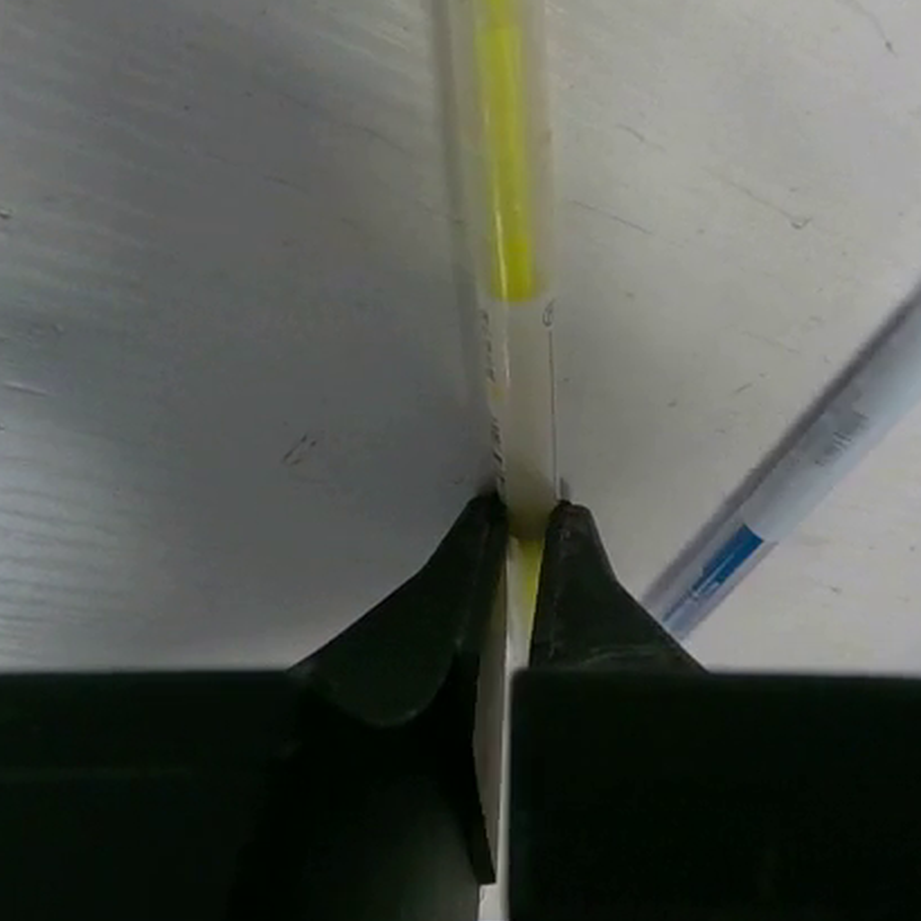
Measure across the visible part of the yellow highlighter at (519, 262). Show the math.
True span: about 1.0 cm
Edges: (475, 265), (552, 261)
Span in the image = sqrt((552 - 475)^2 + (265 - 261)^2) = 77 px
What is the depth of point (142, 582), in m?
0.141
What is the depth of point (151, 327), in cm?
10.9
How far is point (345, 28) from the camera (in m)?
0.090
